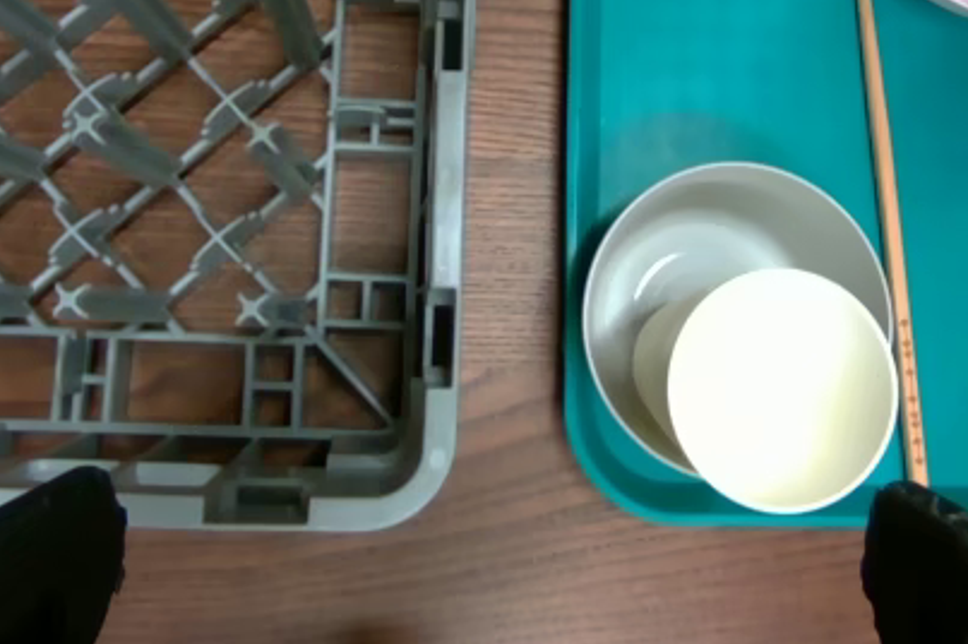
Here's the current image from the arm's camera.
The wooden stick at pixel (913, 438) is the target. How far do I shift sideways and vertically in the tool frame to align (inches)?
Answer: right: 7.1; down: 6.1
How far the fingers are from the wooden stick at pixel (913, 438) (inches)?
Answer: 12.1
